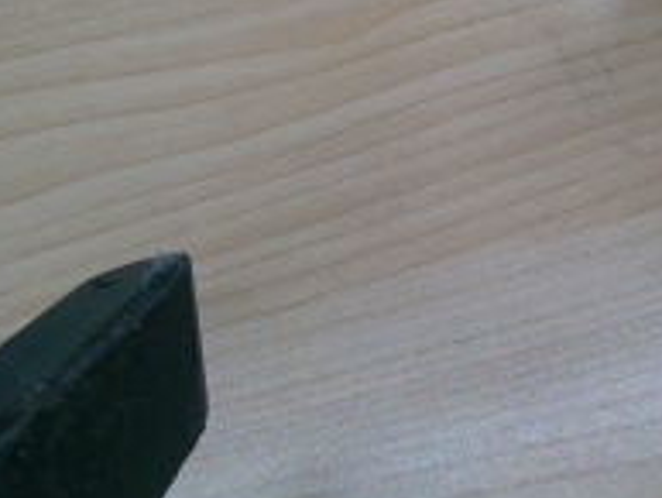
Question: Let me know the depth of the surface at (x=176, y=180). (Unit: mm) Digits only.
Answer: 185

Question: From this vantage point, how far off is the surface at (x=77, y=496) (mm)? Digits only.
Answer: 72

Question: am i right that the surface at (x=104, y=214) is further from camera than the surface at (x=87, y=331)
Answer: Yes.

